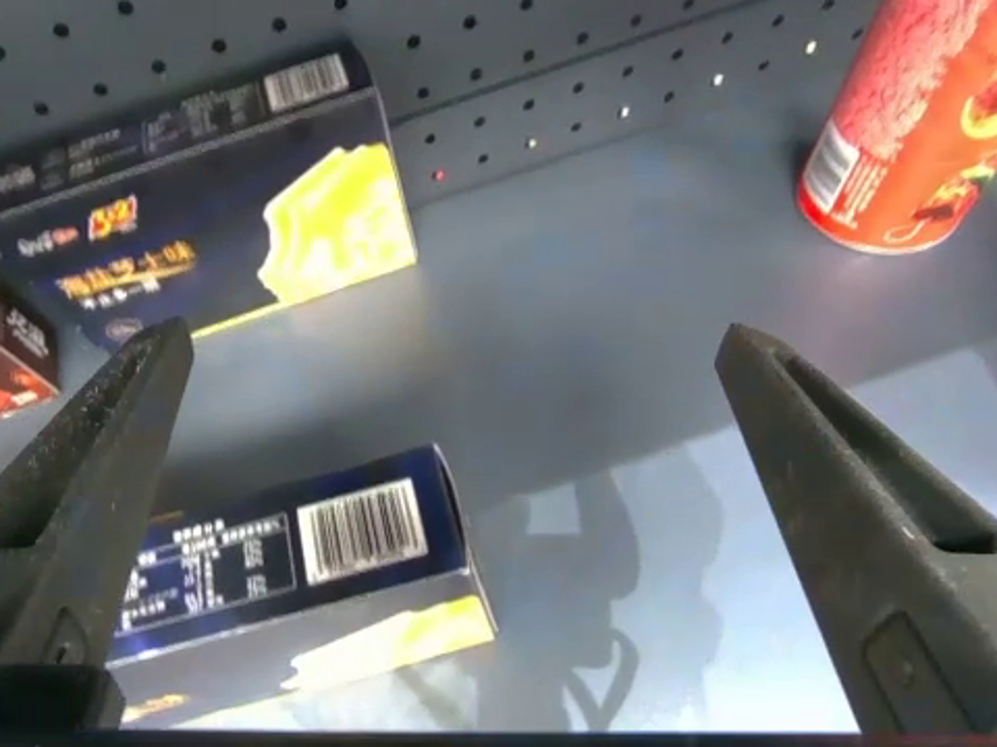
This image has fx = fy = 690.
Give me a length estimate for the dark blue cracker box at (204,210). Report lengths in cm.
Answer: 16.1 cm.
how wide would u say the dark blue cracker box at (204,210) is
Report lengths in cm.
Answer: 10.5 cm.
Need depth of the dark blue cracker box at (204,210) from the camera. Report lengths in cm.
Answer: 27.5 cm.
